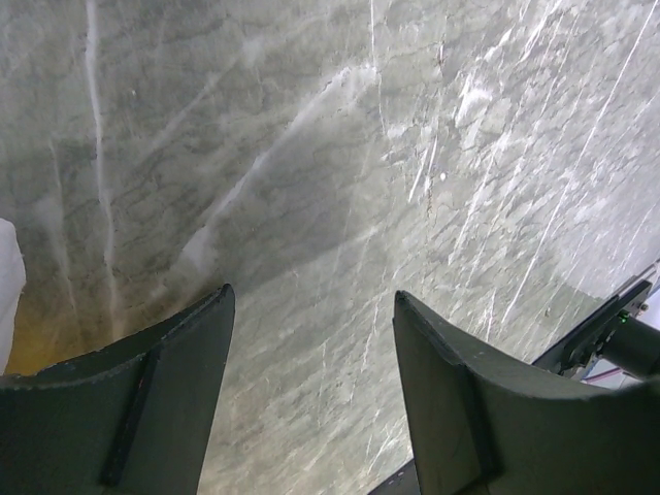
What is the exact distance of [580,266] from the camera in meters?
0.369

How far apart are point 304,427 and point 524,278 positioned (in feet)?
0.651

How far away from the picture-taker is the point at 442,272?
234 mm

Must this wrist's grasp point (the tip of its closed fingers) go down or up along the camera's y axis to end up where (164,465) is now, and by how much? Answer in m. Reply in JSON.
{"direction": "down", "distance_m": 0.031}

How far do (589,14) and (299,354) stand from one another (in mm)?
228

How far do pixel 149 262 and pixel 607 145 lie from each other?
31.7 cm

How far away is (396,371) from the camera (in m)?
0.254

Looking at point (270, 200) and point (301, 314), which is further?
point (301, 314)

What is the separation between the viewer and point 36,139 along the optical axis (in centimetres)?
9.8

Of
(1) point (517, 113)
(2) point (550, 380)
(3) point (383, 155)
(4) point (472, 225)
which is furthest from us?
(4) point (472, 225)

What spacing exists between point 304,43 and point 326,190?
0.173ft

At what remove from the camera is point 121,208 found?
0.383ft

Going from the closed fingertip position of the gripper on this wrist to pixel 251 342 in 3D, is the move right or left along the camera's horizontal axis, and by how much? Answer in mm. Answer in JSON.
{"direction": "left", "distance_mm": 27}

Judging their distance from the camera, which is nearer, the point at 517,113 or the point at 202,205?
the point at 202,205

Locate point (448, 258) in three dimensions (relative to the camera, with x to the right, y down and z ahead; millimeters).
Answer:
(68, 5, 230)

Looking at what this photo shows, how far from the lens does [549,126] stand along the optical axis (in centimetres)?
23.2

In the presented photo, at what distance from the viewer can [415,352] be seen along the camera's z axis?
115 millimetres

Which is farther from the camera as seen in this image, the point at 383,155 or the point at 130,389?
the point at 383,155

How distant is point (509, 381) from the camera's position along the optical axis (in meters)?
0.069

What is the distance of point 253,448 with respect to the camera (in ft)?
0.667

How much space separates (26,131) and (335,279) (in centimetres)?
12.3

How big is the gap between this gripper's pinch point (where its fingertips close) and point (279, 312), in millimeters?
29

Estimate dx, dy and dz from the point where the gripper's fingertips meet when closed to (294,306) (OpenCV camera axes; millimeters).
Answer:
(-9, 7, 27)

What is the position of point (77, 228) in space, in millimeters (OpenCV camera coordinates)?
(-70, -6, 112)

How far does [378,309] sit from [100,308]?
5.21 inches

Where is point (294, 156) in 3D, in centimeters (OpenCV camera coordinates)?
(-1.2, -3.3, 14.3)

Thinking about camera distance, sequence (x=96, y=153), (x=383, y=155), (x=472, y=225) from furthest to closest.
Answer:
(x=472, y=225) → (x=383, y=155) → (x=96, y=153)
